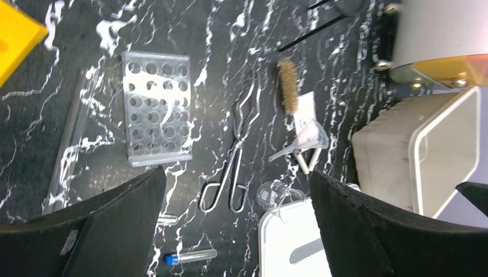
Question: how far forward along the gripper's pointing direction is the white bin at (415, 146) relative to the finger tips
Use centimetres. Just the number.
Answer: 18.1

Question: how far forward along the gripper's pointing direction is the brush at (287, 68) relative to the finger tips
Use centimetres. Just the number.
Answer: 27.3

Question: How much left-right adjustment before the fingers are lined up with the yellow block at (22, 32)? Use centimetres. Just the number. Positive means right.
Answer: -21.1

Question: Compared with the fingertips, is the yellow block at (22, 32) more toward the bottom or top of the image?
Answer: Top

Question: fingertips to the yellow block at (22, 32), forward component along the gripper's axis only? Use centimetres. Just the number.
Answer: 15.4

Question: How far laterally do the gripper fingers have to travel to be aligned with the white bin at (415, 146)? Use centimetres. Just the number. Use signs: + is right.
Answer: +30.5

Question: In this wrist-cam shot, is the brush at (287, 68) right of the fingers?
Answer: Yes

